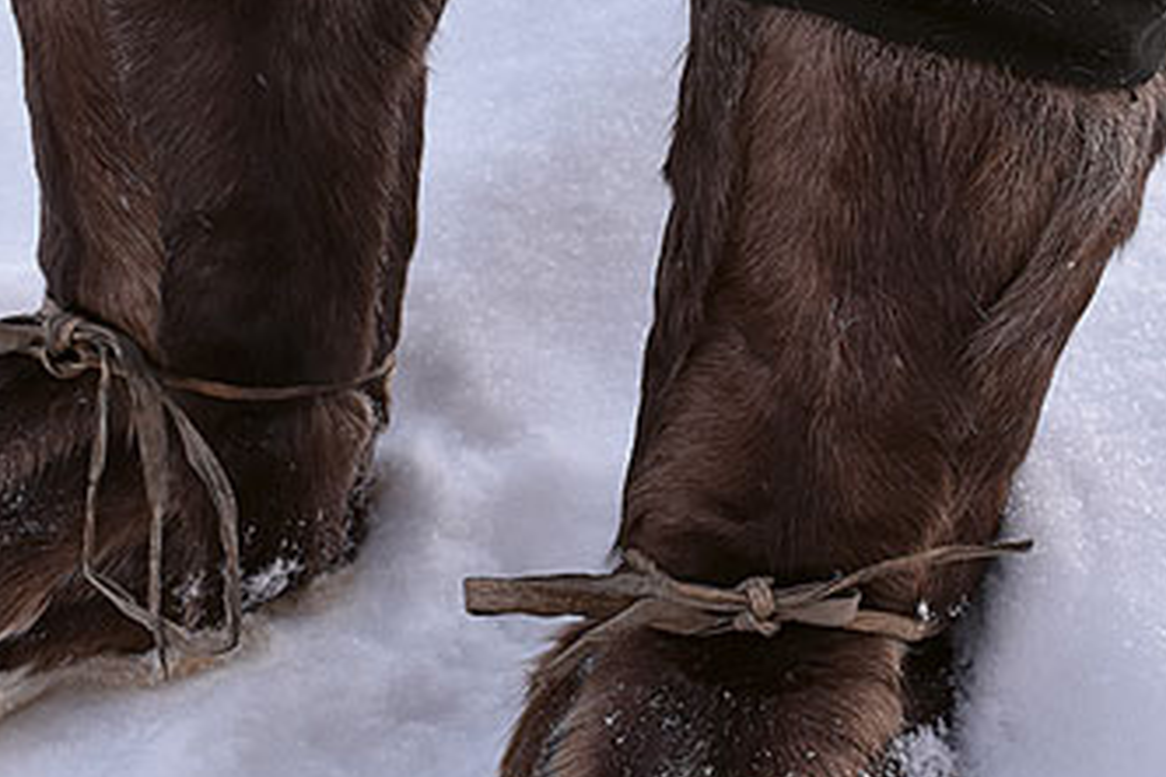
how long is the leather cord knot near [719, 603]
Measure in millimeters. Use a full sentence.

Tip to tip, the leather cord knot near [719, 603] measures about 181 mm.

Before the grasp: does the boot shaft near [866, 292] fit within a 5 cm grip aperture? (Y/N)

N

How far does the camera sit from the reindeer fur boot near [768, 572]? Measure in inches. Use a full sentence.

The reindeer fur boot near [768, 572] has a depth from the camera of 37.3 in.

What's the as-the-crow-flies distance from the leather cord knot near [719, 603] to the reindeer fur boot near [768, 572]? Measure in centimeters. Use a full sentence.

The reindeer fur boot near [768, 572] lies at a distance from the leather cord knot near [719, 603] of about 2.6 cm.

